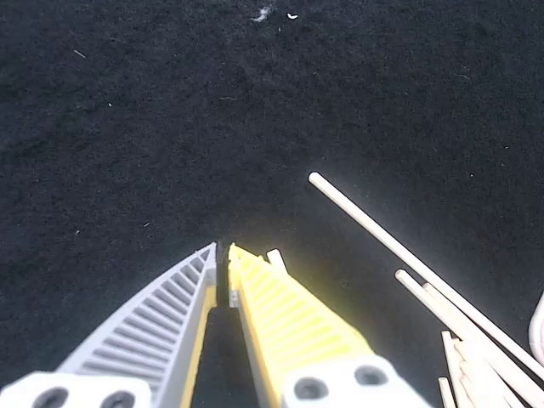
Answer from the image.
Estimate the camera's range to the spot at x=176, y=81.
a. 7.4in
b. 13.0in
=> a.
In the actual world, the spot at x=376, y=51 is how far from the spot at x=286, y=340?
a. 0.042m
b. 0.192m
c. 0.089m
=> b.
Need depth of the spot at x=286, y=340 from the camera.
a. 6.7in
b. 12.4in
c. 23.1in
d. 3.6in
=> d.
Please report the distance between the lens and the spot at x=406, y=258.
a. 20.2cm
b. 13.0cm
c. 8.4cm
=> a.
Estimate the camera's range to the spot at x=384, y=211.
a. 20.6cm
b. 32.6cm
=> a.
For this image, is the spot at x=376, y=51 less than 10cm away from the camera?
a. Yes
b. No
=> b.
